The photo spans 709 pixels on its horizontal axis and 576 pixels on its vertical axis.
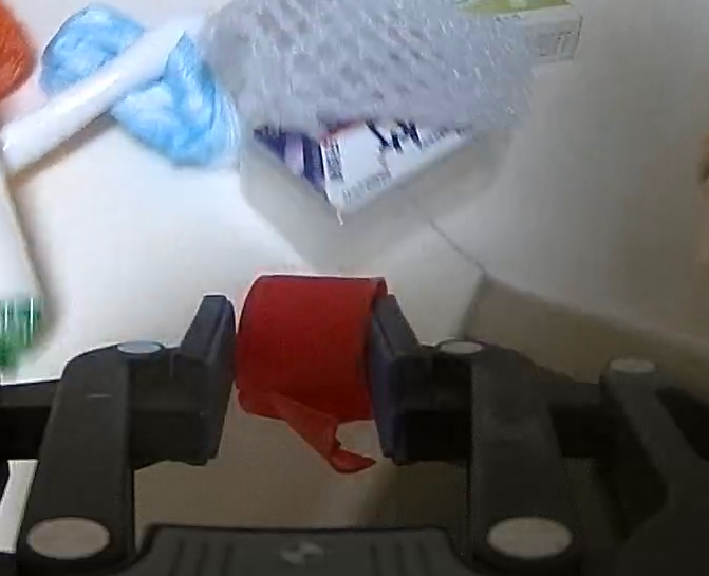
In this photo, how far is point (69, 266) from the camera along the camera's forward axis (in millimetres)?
256

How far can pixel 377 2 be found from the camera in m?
0.258

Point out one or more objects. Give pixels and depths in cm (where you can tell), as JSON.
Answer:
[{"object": "small medicine box", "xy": [517, 8]}, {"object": "blue plastic wad", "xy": [152, 88], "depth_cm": 27.6}, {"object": "white counter", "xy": [617, 3], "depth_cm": 40.1}, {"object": "torn packet", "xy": [385, 162], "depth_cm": 25.5}]

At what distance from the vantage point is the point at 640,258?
0.279 metres

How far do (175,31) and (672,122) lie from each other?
0.729ft

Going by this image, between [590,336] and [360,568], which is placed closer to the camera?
[360,568]

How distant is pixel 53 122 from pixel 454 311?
0.511 feet

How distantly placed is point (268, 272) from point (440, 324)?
5.9 cm

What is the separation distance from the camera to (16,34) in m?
0.290

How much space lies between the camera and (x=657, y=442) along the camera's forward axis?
82mm

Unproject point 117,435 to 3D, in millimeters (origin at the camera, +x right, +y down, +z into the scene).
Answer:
(-26, 17, 84)

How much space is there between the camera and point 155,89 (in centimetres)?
27.7

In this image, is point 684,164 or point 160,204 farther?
point 684,164

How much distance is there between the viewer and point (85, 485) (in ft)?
0.242

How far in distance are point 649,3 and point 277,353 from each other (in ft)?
1.183

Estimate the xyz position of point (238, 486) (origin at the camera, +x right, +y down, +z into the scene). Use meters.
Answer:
(-0.031, 0.056, 0.213)

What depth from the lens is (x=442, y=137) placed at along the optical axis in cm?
26.5

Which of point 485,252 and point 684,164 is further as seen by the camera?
point 684,164
